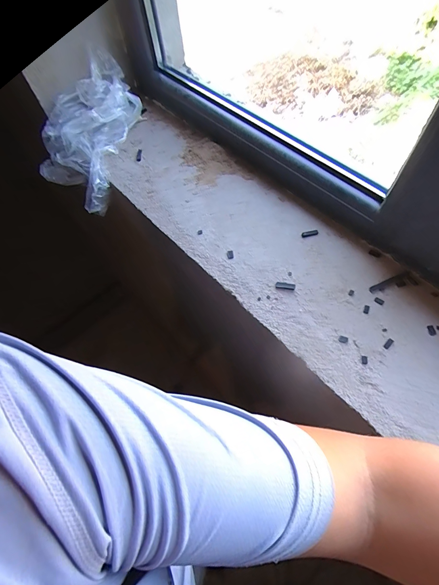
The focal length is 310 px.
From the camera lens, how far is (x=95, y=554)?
0.421ft

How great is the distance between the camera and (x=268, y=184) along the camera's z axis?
595mm

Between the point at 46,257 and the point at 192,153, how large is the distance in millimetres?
559

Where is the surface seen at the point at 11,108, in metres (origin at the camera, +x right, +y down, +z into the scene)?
(-0.420, -0.371, 0.625)

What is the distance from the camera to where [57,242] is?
88.3 cm

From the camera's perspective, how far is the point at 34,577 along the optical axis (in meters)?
0.115

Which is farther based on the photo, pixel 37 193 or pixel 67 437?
pixel 37 193

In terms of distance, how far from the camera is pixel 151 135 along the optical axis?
2.262 feet

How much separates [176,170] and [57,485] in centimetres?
60.3

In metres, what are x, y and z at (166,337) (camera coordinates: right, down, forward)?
(-0.164, 0.137, 0.952)

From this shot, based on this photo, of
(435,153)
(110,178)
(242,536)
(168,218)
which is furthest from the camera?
(110,178)

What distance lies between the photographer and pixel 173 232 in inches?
22.27

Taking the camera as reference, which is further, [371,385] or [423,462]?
[371,385]

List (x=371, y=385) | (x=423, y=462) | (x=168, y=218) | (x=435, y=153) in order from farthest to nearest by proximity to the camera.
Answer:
(x=168, y=218) > (x=371, y=385) > (x=435, y=153) > (x=423, y=462)

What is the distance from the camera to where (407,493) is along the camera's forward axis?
206 millimetres

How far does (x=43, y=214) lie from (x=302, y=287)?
0.697 m

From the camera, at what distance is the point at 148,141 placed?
676 millimetres

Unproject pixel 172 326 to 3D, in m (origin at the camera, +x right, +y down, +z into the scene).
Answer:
(-0.144, 0.105, 0.941)

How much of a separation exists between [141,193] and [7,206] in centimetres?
44.1

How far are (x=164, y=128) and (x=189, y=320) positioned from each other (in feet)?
1.668

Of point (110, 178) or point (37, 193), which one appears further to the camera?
point (37, 193)

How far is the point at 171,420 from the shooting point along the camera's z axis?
182 millimetres

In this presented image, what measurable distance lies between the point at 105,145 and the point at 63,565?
0.665m
